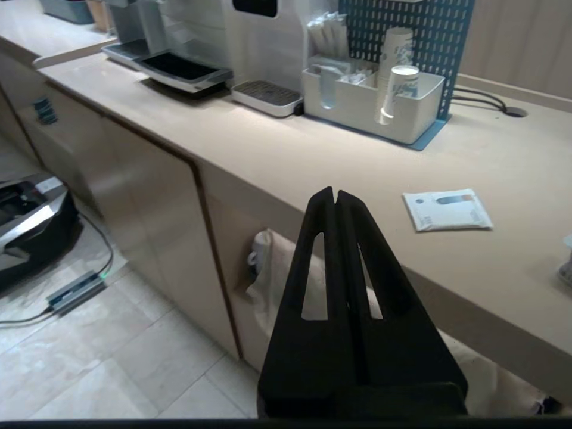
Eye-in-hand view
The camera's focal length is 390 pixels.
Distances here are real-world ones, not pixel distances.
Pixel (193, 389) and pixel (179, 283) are 0.4 m apart.
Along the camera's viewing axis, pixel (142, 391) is 1.3 m out.
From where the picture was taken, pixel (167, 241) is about 1.2 m away.
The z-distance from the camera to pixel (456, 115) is 0.9 m.
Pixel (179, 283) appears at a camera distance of 1.4 m.
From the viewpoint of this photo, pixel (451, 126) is 0.9 m away.
